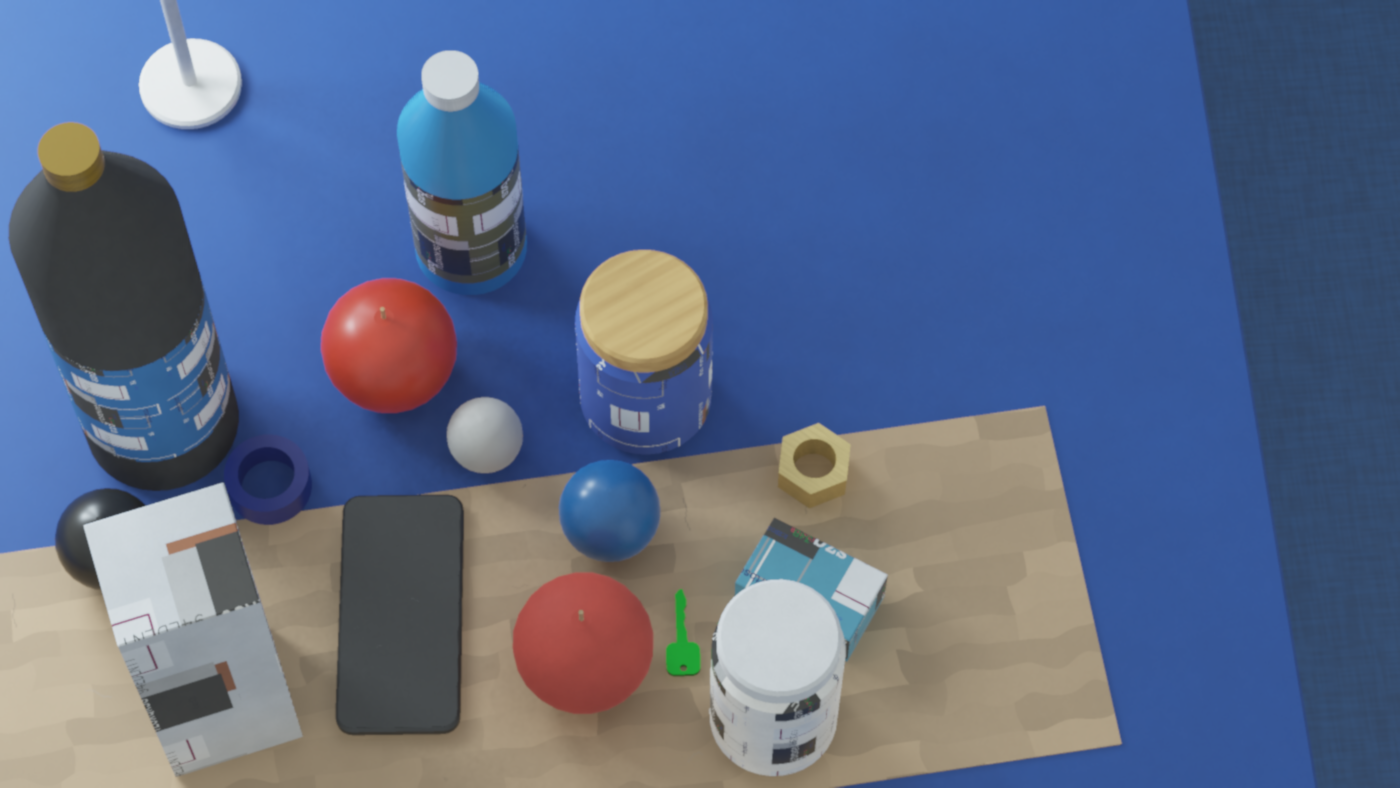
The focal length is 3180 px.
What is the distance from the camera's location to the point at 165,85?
191.3 cm

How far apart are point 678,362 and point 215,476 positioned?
0.935 ft

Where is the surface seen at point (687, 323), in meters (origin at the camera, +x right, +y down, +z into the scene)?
(-0.007, -0.038, 1.721)

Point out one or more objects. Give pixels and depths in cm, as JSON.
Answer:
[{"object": "nut", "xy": [818, 445], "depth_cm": 180.7}]

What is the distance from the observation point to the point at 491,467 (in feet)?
5.869

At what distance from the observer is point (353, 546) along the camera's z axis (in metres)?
1.783

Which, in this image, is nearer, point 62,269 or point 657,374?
point 62,269

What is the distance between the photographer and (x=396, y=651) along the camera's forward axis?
175.6 centimetres

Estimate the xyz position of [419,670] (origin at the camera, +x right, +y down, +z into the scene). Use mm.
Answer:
(-154, 152, 1751)

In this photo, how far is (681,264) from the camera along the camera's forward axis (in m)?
1.737

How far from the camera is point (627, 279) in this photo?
1.733m

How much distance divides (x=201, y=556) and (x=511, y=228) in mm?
330

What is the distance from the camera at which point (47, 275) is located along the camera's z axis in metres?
1.593

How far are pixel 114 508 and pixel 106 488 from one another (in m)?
0.022

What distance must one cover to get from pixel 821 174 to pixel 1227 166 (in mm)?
870

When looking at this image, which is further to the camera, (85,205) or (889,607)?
(889,607)

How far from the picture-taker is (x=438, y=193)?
1.756 metres

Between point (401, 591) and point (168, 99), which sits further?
point (168, 99)
